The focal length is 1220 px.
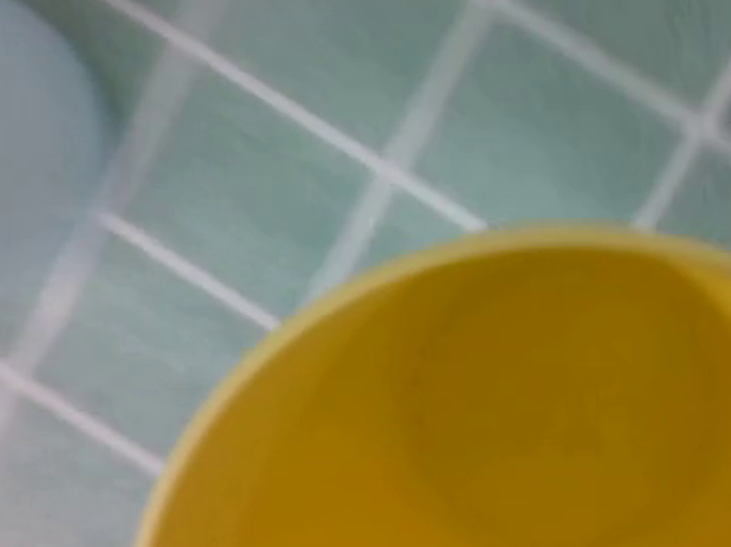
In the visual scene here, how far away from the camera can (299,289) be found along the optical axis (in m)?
0.260

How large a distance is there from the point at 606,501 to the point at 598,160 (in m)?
0.084

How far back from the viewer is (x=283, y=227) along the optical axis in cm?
25.9

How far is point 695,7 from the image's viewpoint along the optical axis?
0.780 ft

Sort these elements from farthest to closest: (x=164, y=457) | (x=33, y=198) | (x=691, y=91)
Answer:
(x=164, y=457) > (x=691, y=91) > (x=33, y=198)

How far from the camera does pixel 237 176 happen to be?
0.259 m

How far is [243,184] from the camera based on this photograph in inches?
10.20

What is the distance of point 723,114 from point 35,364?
0.156 m

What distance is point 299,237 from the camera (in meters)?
0.259

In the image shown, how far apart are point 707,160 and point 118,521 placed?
0.149 meters

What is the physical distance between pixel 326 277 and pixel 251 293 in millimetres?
17

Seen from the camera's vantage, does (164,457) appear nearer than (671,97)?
No

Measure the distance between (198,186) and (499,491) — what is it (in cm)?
10.5

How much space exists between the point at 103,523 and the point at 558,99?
13.5 cm

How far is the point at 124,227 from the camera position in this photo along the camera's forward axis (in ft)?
0.869

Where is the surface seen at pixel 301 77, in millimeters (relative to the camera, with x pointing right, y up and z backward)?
(-13, 41, -254)

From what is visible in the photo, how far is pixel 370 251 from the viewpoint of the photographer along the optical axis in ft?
0.841

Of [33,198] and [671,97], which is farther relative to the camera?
[671,97]

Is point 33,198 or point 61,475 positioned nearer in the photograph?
point 33,198

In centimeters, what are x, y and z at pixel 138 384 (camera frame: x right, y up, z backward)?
(-4.9, -2.4, -27.0)

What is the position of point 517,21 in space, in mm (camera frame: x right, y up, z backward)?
(31, 51, -244)

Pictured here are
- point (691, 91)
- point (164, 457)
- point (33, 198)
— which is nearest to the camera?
point (33, 198)

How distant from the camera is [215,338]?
0.869 ft
